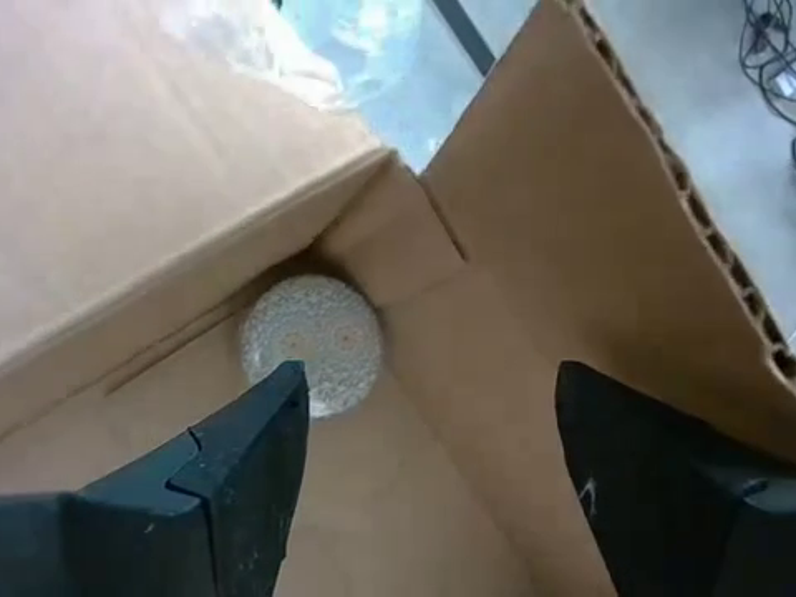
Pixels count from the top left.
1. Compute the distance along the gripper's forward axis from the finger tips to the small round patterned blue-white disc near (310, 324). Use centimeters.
Approximately 11.1cm
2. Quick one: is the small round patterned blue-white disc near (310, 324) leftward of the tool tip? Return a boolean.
True
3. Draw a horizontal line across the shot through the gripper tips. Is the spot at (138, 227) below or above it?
Above
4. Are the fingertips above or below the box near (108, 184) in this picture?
Below
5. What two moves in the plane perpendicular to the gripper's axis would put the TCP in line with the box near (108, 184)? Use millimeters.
Left 85mm / up 35mm
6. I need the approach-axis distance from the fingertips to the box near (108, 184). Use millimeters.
Approximately 45mm
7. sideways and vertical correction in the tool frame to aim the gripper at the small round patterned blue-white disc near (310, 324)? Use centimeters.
Left 4.5cm / down 3.3cm
